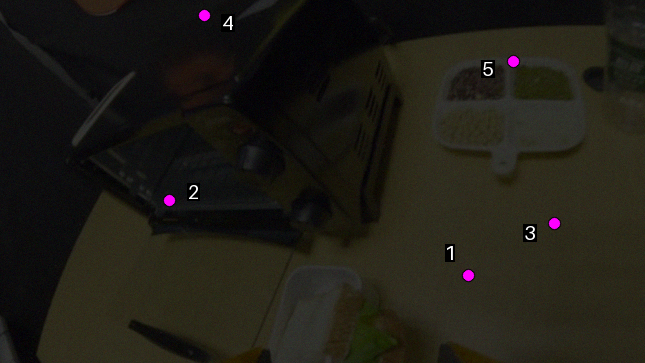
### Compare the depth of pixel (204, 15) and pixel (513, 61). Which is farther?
pixel (204, 15)

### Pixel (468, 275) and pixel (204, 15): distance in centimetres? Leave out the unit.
69.7

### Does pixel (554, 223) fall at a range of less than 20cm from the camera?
No.

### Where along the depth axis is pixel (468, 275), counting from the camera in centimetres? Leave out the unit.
26.3

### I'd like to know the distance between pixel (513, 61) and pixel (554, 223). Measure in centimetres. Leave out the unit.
25.1

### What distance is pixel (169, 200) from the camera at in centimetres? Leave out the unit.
48.3

